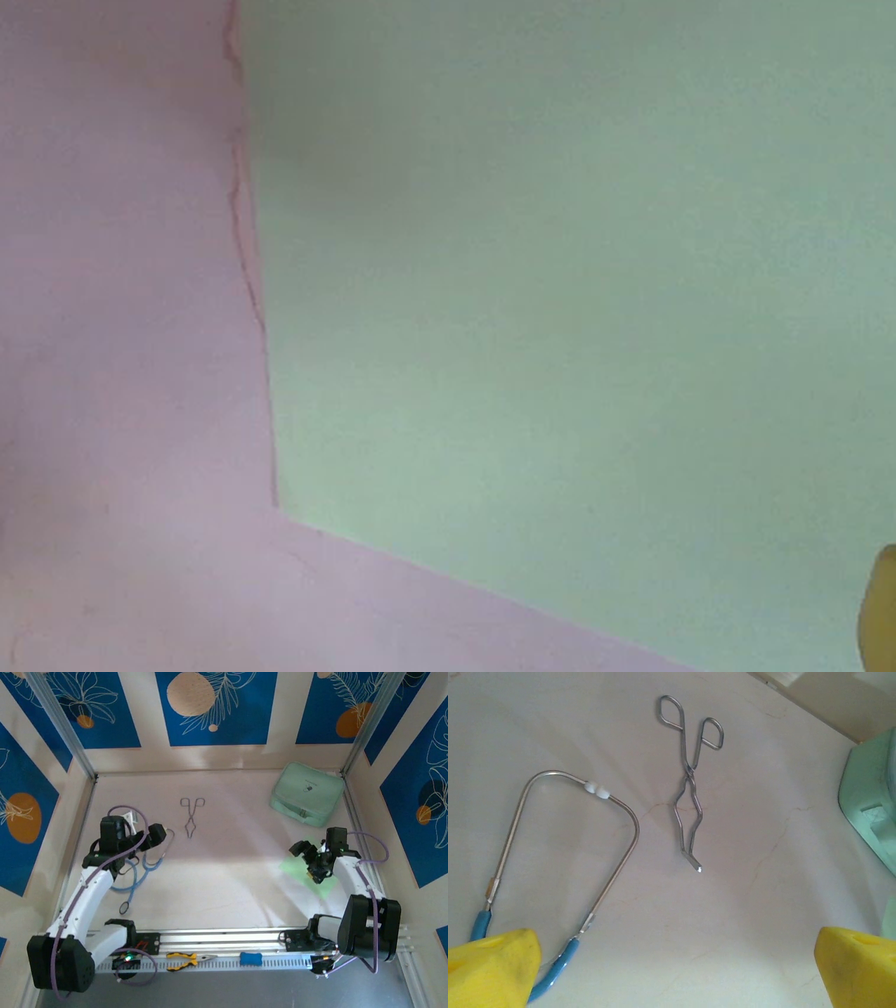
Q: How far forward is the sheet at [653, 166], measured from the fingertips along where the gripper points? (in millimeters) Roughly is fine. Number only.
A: 38
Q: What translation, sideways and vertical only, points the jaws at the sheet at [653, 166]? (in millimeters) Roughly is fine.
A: right by 31 / up by 31
